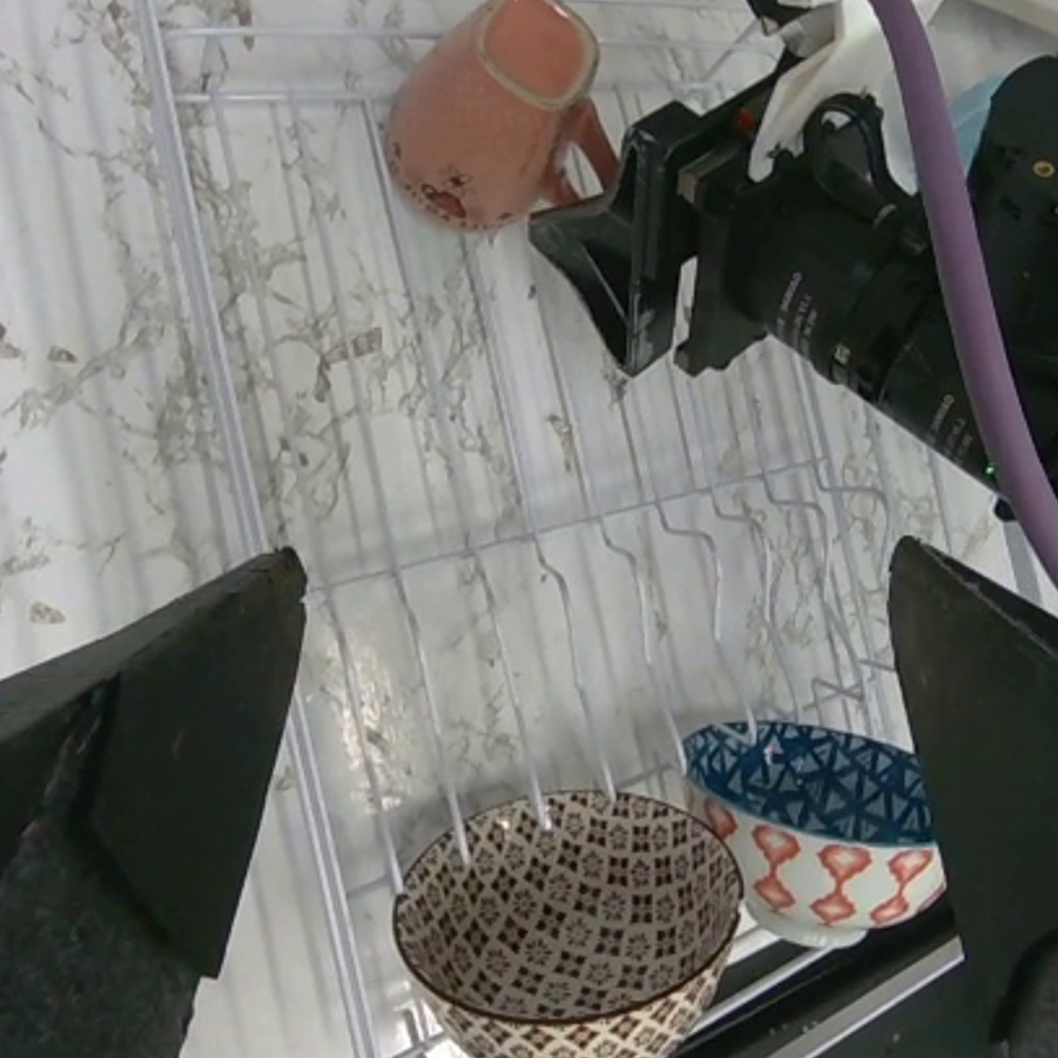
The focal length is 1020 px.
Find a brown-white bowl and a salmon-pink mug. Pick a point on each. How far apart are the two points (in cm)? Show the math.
Brown-white bowl: at (575, 942), depth ≈ 37.8 cm
Salmon-pink mug: at (490, 118), depth ≈ 35.1 cm
Difference in the image plane ≈ 30.0 cm
Depth difference = 37.8 − 35.1 = 2.7 cm
Distance = √(difference in the image plane² + depth difference²) = √(30.0² + 2.7²) = 30.1 cm
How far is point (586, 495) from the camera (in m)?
0.455
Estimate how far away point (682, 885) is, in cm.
36.9
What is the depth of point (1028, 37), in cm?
66.8
